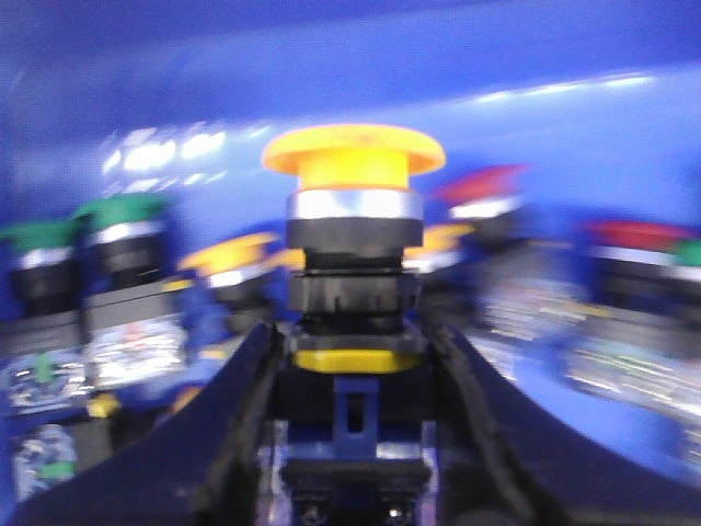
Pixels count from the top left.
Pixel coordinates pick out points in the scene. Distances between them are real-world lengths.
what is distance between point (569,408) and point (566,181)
roughly 11.2 cm
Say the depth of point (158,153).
roughly 27.4 cm
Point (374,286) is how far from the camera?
roughly 10.6 cm
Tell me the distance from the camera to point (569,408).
roughly 26.0 cm
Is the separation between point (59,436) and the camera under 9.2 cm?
no
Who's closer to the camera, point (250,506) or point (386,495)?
point (250,506)
